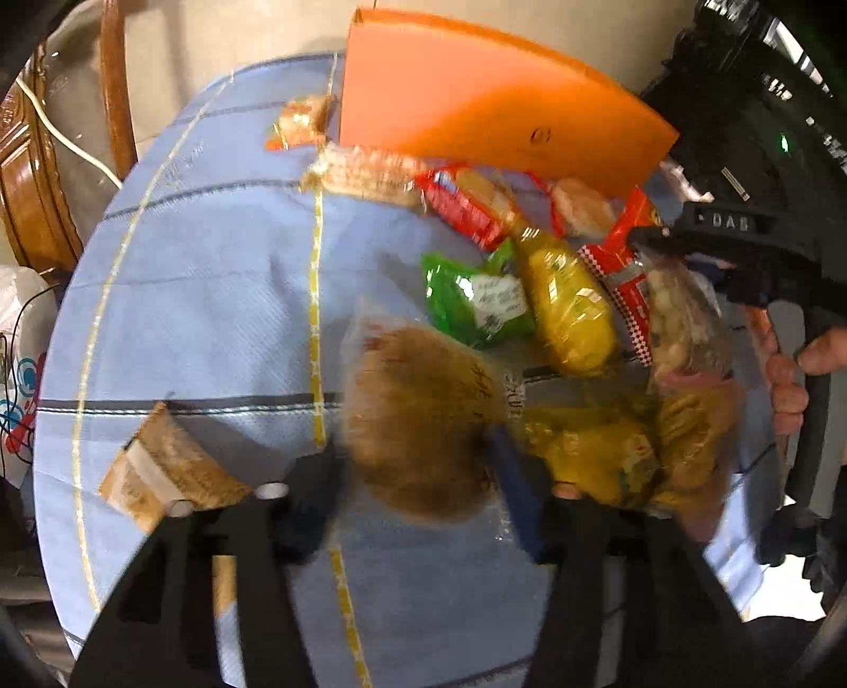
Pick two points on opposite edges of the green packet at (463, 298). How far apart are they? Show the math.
Real size ~ 5.2 cm
Opposite edges: (428, 307), (521, 285)
Size in the image = sqrt((521 - 428)**2 + (307 - 285)**2) = 96 px
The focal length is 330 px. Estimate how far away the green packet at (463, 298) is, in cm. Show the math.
Depth = focal length * real size / size in the image = 330 * 5.2 / 96 = 17.9 cm
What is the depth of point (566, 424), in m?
0.17
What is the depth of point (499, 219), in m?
0.19
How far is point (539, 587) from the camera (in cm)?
13.0
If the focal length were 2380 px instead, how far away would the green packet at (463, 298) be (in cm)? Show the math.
Depth = focal length * real size / size in the image = 2380 * 5.2 / 96 = 128.9 cm
